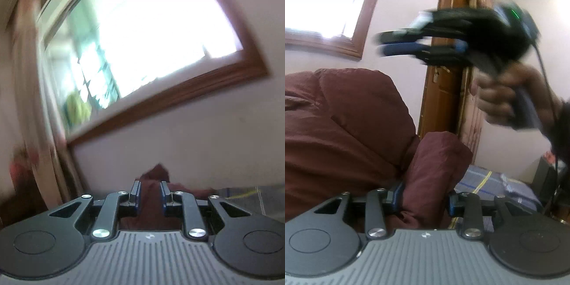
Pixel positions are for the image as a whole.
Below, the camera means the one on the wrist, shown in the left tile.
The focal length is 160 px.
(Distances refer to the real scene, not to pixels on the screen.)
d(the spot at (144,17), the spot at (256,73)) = 55.3 cm
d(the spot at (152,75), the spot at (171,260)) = 74.8 cm
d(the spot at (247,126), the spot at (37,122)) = 103.7 cm
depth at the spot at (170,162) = 67.4 cm
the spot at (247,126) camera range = 48.5 cm
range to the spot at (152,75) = 70.6 cm
